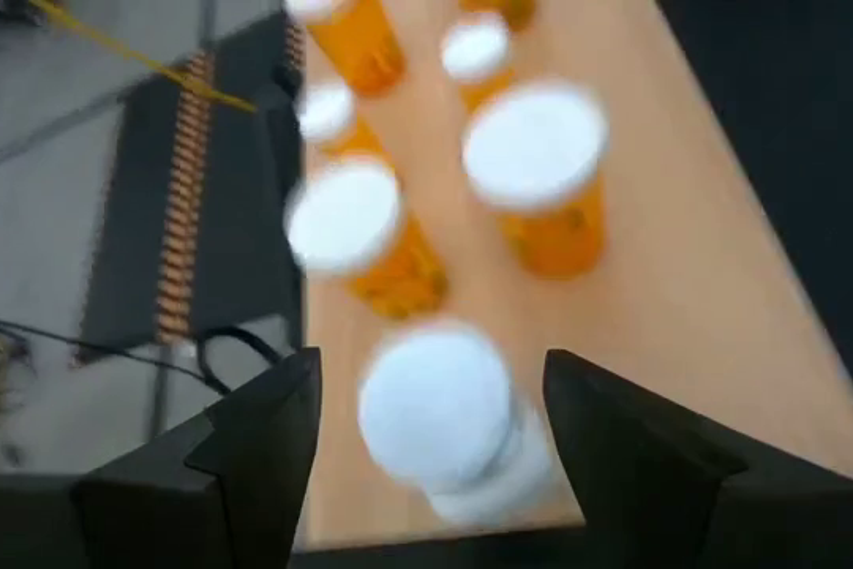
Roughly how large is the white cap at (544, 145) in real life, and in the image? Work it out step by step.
True span: about 4.5 cm
Edge pixels: (463, 145), (604, 145)
Span in pixels = 604 - 463 = 141 px
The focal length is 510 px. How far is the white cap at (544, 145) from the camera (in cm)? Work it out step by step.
Depth = focal length * true span / span in pixels = 510 * 4.5 / 141 = 16.3 cm
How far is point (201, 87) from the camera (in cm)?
227.8
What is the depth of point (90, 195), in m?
2.359
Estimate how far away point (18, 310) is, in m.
2.227
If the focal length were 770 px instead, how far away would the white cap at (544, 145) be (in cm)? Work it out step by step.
Depth = focal length * true span / span in pixels = 770 * 4.5 / 141 = 24.6 cm
